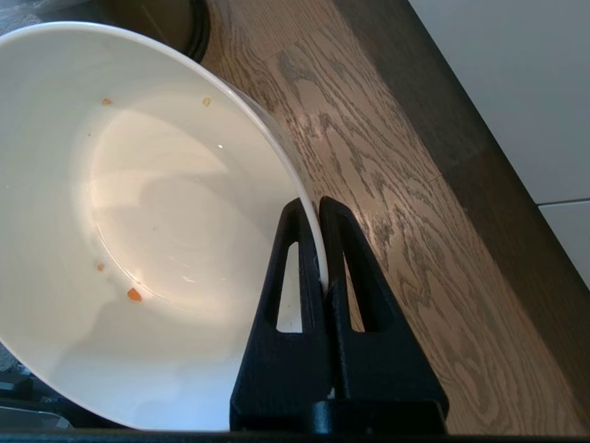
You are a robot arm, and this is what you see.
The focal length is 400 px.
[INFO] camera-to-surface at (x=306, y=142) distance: 64.1cm
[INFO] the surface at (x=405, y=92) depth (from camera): 64.7cm
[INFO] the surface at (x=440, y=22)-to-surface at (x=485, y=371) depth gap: 13.1cm
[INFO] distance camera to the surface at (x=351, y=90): 64.8cm
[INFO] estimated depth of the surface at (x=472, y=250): 63.6cm
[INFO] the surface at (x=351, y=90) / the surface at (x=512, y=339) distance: 47.5cm
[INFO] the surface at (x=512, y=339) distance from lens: 63.6cm
